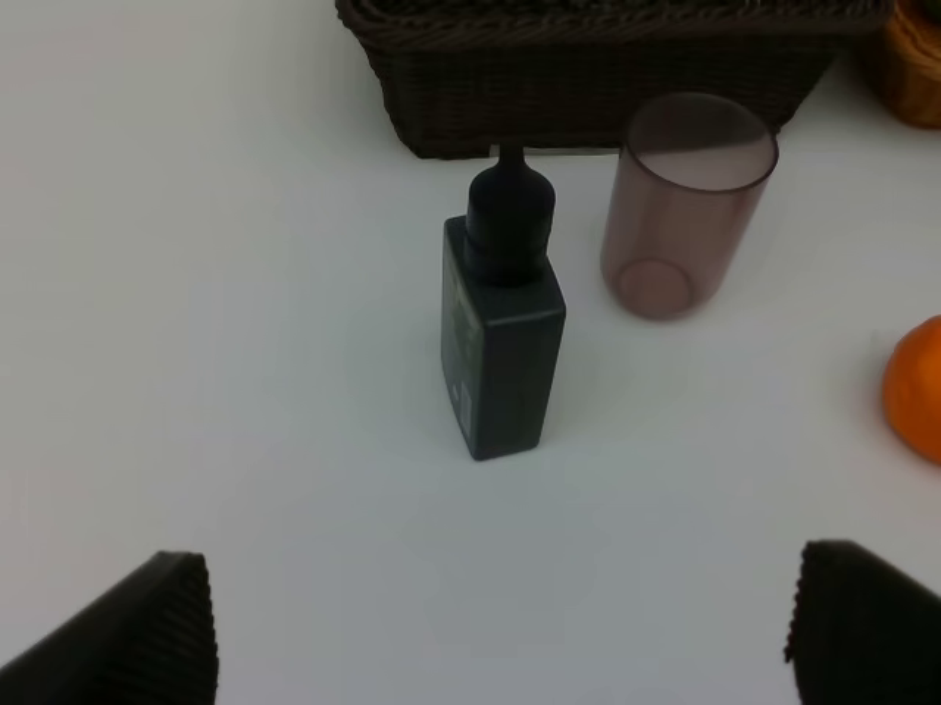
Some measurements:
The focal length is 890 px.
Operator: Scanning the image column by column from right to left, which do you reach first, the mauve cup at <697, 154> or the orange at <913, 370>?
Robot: The orange.
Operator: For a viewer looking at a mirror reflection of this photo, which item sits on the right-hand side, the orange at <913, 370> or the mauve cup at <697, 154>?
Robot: The mauve cup.
